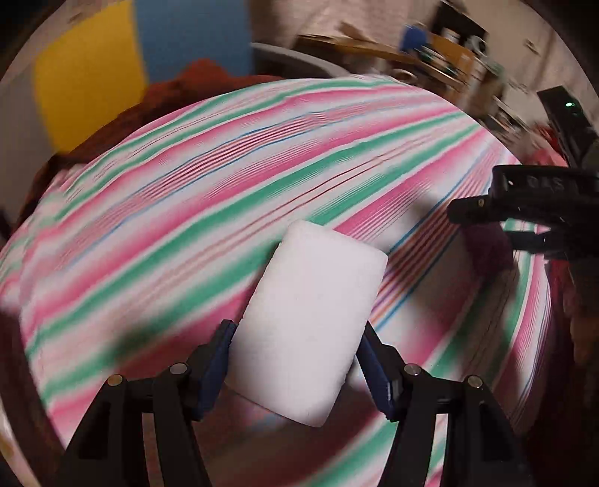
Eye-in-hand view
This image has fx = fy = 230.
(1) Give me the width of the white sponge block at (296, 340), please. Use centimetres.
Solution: 6 cm.
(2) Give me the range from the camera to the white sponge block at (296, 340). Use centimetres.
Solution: 10 cm.
